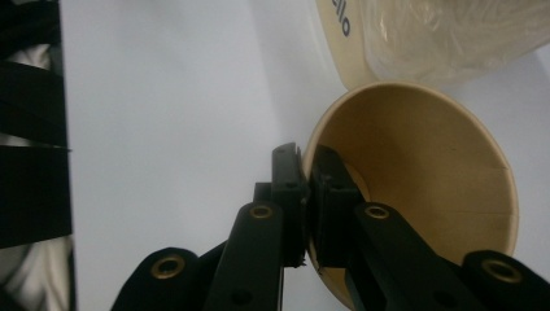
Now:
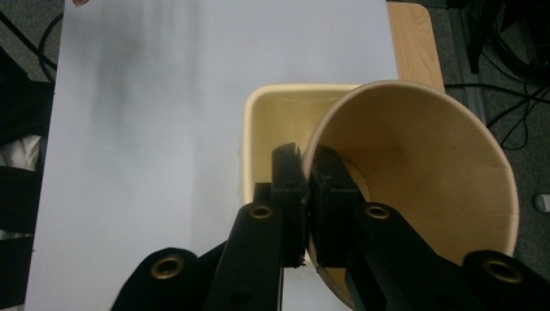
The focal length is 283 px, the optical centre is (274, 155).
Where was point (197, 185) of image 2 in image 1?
[266, 48]
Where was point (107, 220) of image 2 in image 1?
[158, 106]
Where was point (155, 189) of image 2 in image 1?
[212, 60]
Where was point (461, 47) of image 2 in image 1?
out of view
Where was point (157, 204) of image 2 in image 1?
[219, 76]
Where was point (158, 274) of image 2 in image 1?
on the gripper
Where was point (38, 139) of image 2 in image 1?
[47, 46]
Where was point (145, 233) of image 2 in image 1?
[213, 114]
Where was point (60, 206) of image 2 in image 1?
[93, 98]
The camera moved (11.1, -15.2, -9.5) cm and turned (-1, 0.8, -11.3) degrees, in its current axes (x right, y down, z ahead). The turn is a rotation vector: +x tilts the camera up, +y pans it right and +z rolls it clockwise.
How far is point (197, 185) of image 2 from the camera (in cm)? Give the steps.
In image 1: (266, 48)
Lens distortion: small
Without the rotation = (266, 48) rotated by (1, -0.8, 11.3) degrees = (284, 42)
Parallax in y = 42 - 185 = -143 px
Pixels from centre = 42 - 155 = -113 px
Depth = (focal length * move down - pixels from centre * move ahead) / parallax = (283 * (-15.2) - (-113) * (-9.5)) / (-143) = (-4301.6 - 1073.5) / (-143) = -5375.1 / (-143) = 37.6 cm
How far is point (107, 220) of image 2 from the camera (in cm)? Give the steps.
In image 1: (158, 106)
Lens distortion: small
Without the rotation = (158, 106) rotated by (1, -0.8, 11.3) degrees = (165, 78)
Parallax in y = 78 - 220 = -142 px
Pixels from centre = 78 - 155 = -77 px
Depth = (focal length * move down - pixels from centre * move ahead) / parallax = (283 * (-15.2) - (-77) * (-9.5)) / (-142) = (-4301.6 - 731.5) / (-142) = -5033.1 / (-142) = 35.4 cm
